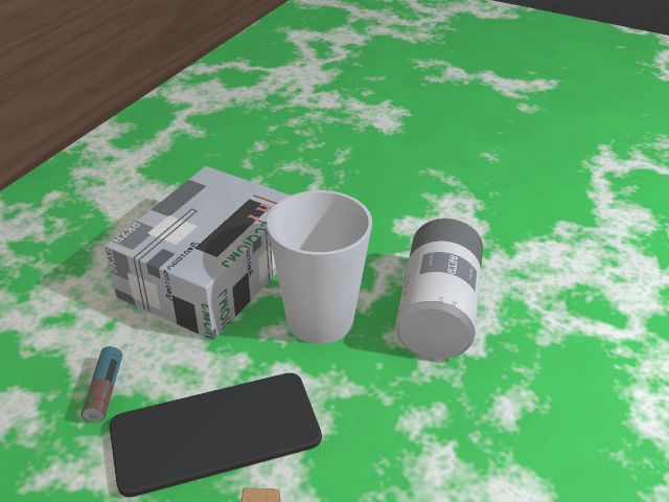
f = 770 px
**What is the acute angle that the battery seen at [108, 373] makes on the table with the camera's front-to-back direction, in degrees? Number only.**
0

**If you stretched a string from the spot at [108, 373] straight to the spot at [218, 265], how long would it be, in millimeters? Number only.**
126

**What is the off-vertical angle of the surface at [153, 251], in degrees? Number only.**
90

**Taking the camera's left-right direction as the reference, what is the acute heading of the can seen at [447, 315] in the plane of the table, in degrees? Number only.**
78

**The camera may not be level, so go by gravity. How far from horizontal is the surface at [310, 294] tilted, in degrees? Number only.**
83

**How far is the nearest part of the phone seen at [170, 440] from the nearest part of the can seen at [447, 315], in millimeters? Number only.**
89

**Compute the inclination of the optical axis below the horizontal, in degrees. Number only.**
40

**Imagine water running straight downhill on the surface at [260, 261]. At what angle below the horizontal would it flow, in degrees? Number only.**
90

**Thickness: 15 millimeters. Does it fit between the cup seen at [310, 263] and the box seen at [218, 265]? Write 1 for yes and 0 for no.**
1

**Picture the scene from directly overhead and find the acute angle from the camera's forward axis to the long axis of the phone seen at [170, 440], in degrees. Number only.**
71

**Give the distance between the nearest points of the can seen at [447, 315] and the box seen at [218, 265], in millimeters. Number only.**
112

